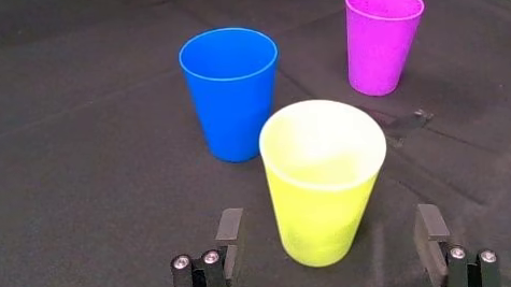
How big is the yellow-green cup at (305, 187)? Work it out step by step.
Real span ≈ 8.9 cm
Edges: (284, 246), (338, 103)
Apparent span = √((338 - 284)² + (246 - 103)²) = 153 px
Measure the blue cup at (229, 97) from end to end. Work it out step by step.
Real span ≈ 9.5 cm
Edges: (229, 28), (229, 160)
Apparent span = 160 - 28 = 132 px
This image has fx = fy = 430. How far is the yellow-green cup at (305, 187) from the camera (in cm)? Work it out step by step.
Depth = focal length × real span / apparent span = 430 × 8.9 / 153 = 25.0 cm
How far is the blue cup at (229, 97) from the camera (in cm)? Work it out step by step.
Depth = focal length × real span / apparent span = 430 × 9.5 / 132 = 30.9 cm
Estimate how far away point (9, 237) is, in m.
0.26
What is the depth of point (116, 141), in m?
0.32
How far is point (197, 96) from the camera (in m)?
0.27
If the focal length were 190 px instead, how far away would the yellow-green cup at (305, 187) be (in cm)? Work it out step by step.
Depth = focal length × real span / apparent span = 190 × 8.9 / 153 = 11.1 cm
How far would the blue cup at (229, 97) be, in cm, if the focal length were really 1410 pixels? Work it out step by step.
Depth = focal length × real span / apparent span = 1410 × 9.5 / 132 = 101.5 cm
